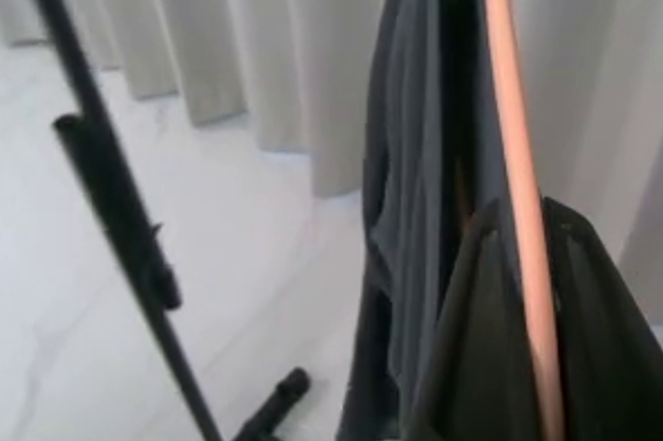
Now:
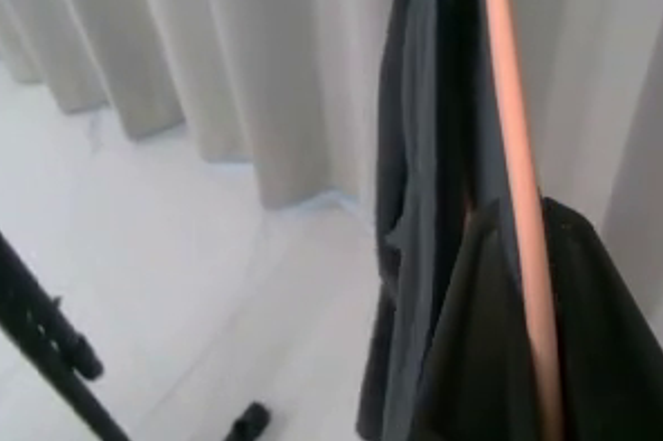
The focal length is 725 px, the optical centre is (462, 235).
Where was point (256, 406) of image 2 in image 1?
[298, 371]
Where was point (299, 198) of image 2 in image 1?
[346, 189]
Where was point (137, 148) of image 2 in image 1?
[200, 135]
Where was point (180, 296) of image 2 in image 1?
[232, 269]
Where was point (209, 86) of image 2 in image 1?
[274, 79]
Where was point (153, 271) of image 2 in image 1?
[208, 246]
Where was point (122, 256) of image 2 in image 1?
[180, 230]
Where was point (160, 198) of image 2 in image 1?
[218, 180]
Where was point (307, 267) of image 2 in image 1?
[351, 252]
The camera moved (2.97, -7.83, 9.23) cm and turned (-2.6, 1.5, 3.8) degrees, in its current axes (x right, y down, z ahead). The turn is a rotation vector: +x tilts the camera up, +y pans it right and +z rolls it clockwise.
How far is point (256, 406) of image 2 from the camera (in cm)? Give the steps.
Same point in image 1: (298, 371)
Lens distortion: small
With the camera's turn undone = (298, 371) rotated by (2.6, -1.5, -3.8) degrees = (288, 349)
Parallax in y = 349 − 406 = -57 px
Pixels from centre = 349 − 235 = 114 px
Depth = (focal length × move down − pixels from centre × move ahead) ÷ parallax = (725 × (-7.83) − 114 × 9.23) ÷ (-57) = (-5676.75 − 1052.22) ÷ (-57) = -6728.97 ÷ (-57) = 118.1 cm
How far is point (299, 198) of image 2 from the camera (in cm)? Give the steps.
Same point in image 1: (346, 189)
Lens distortion: small
With the camera's turn undone = (346, 189) rotated by (2.6, -1.5, -3.8) degrees = (322, 164)
Parallax in y = 164 − 198 = -34 px
Pixels from centre = 164 − 235 = -71 px
Depth = (focal length × move down − pixels from centre × move ahead) ÷ parallax = (725 × (-7.83) − (-71) × 9.23) ÷ (-34) = (-5676.75 − (-655.33)) ÷ (-34) = -5021.42 ÷ (-34) = 147.7 cm
